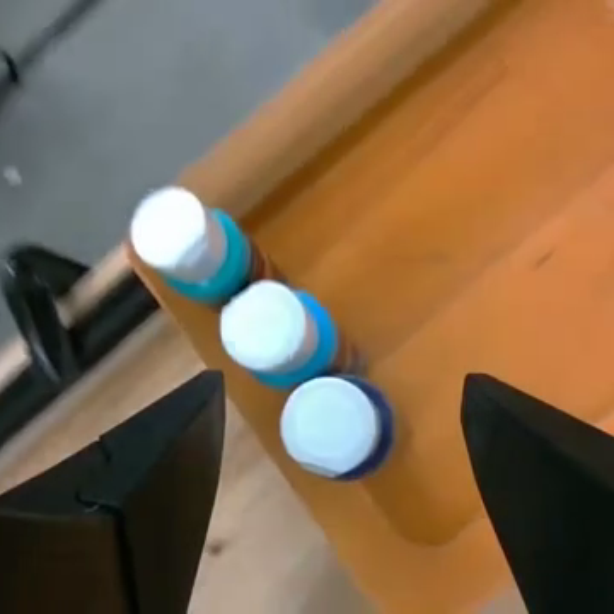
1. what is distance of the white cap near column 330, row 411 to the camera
roughly 15.1cm
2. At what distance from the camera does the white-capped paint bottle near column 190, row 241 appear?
roughly 17.5cm
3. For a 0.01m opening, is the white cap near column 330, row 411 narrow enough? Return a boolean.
false
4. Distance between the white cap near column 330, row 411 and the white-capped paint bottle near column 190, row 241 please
roughly 7.0cm
